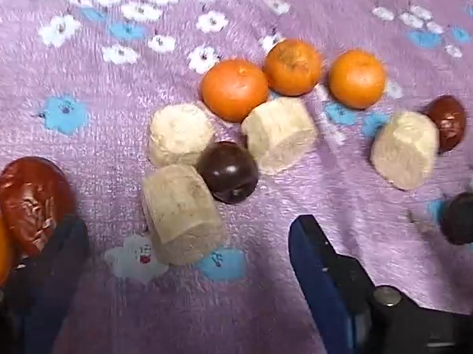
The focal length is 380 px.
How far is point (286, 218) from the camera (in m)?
0.16
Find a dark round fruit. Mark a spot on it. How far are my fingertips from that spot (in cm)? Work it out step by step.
Where the fingertips would meet: pixel (187, 220), depth ≈ 13.1 cm
Dark round fruit: pixel (228, 170), depth ≈ 15.2 cm
Forward = object depth - fingertip depth = 15.2 - 13.1 = 2.1 cm
Right of the fingertips ≈ 1.7 cm
Down from the fingertips ≈ -1.6 cm
Straight-line distance = √(forward² + right² + down²) = √(2.1² + 1.7² + (-1.6)²) = 3.1 cm
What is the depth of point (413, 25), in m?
0.30
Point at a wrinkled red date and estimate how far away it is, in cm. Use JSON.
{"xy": [36, 197], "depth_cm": 13.0}
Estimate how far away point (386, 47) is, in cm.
26.6
